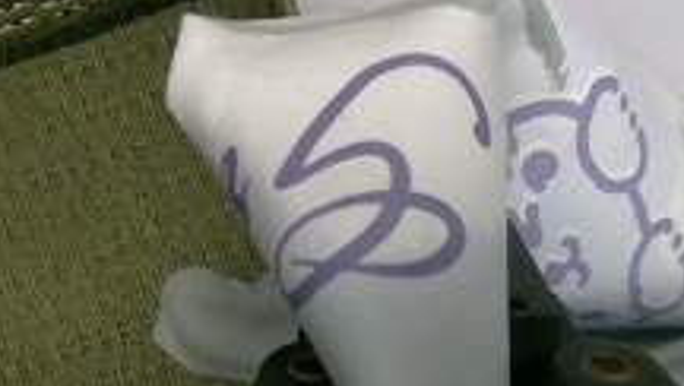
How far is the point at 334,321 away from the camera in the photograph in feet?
0.239

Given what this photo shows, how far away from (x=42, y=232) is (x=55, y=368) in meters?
0.078

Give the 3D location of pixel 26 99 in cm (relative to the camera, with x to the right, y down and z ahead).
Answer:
(-18.4, -5.4, 40.5)

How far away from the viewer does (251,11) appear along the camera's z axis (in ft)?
1.347

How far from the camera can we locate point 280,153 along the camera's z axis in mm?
81

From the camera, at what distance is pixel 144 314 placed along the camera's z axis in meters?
0.389

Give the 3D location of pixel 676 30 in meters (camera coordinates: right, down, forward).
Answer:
(0.209, -0.102, 0.429)

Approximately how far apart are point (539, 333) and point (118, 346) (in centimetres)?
34.5

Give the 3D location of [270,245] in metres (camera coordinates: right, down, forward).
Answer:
(-0.008, 0.006, 0.079)

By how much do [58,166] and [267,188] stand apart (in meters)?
0.355

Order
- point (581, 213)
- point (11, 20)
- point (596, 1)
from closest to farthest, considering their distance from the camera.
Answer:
point (581, 213), point (11, 20), point (596, 1)

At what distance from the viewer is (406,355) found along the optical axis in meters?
0.070

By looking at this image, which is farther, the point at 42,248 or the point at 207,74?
the point at 42,248

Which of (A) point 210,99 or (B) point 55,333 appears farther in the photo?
(B) point 55,333

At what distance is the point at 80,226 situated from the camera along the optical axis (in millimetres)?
396

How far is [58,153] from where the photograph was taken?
401 mm

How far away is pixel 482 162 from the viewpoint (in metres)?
0.078

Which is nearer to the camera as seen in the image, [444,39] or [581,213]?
[444,39]

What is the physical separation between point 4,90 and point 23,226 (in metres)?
0.081

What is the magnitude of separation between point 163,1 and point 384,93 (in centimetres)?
36.5

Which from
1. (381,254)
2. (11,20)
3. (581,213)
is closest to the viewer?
(381,254)

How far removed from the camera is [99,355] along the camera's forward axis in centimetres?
38.5
